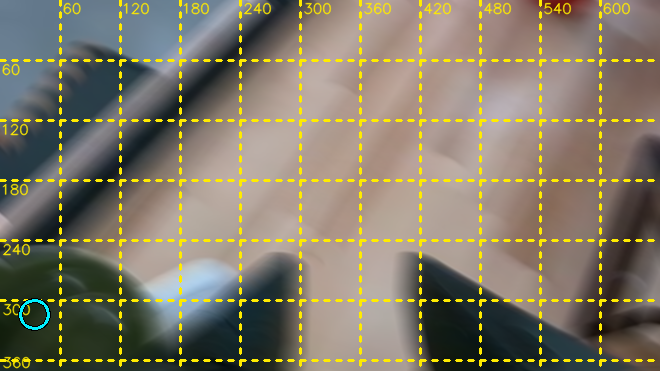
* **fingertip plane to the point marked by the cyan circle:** 11.0 centimetres
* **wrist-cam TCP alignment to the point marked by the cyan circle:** Left by 16.3 centimetres, down by 8.6 centimetres
